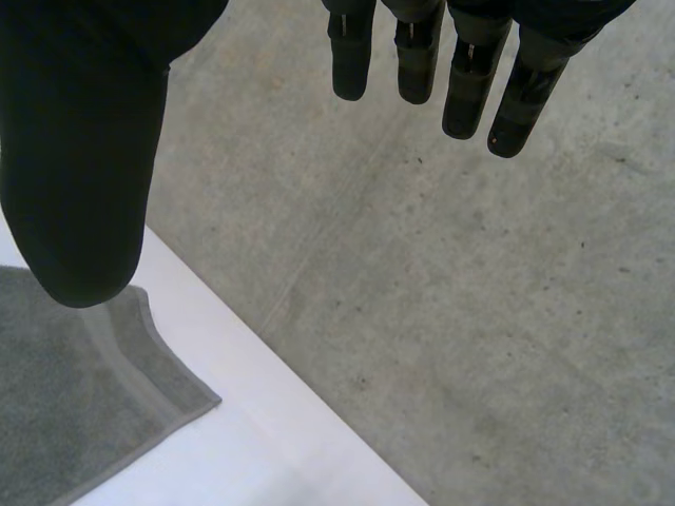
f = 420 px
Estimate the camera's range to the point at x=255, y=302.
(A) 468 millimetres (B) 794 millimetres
(B) 794 millimetres

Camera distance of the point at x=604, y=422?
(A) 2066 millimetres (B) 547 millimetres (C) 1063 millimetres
(B) 547 millimetres

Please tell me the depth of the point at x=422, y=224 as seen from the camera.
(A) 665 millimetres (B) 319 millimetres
(A) 665 millimetres

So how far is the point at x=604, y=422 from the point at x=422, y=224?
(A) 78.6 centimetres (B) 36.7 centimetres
(B) 36.7 centimetres

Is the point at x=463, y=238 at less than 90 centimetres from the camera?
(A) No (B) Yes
(B) Yes

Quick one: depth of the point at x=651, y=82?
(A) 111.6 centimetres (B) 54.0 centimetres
(B) 54.0 centimetres

